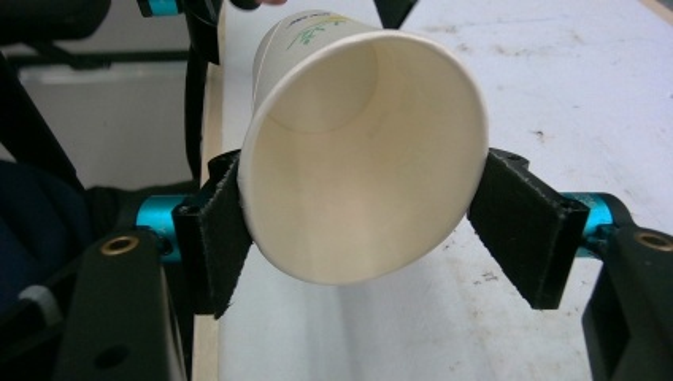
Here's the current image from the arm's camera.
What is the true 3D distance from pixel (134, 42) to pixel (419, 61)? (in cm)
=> 170.5 cm
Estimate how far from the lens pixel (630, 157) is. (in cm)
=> 27.3 cm
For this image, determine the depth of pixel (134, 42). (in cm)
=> 143.9 cm
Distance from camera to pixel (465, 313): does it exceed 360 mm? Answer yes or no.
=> No
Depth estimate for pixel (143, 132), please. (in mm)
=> 1153 mm
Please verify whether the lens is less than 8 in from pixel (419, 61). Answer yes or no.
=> Yes
